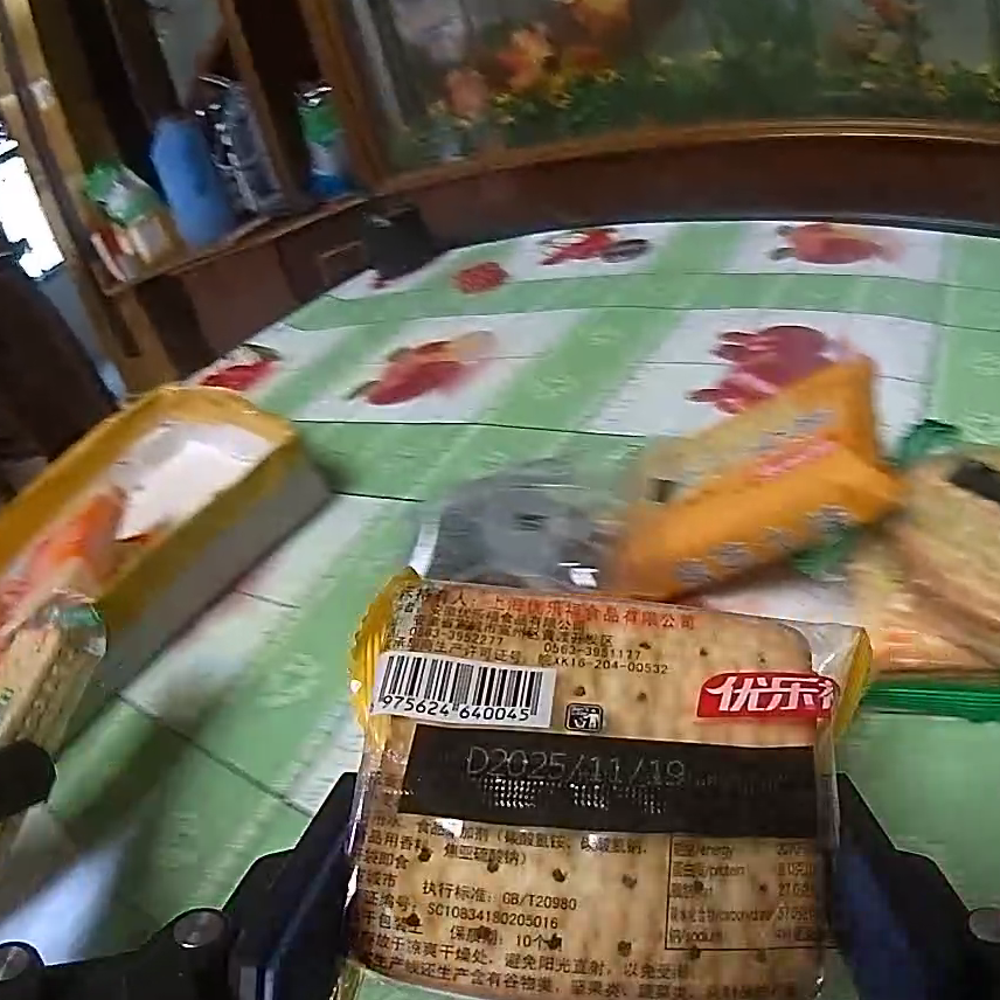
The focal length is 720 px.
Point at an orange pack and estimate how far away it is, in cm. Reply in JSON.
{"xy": [730, 499], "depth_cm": 19.3}
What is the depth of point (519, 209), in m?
1.213
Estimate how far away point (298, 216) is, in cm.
131.3
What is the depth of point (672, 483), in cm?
21.7
